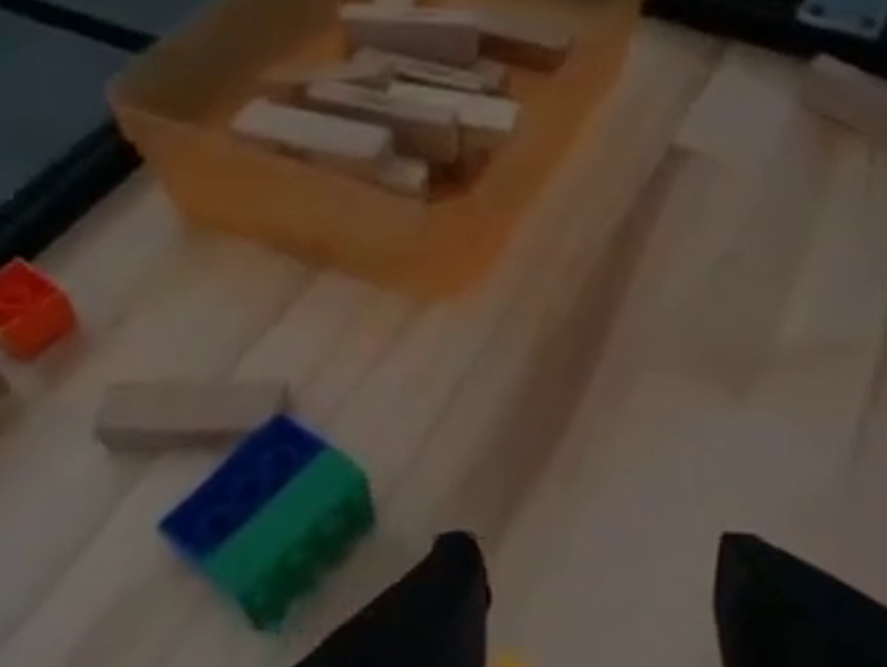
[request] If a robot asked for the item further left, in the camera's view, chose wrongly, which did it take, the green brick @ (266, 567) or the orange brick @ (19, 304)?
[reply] The green brick
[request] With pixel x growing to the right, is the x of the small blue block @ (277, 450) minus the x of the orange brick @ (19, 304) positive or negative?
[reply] Positive
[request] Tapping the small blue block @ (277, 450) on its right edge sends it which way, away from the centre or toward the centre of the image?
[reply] Away from the centre
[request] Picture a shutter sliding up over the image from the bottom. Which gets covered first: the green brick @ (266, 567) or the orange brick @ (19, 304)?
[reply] The green brick
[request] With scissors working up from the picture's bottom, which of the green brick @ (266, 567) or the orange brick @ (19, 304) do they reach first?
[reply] The green brick
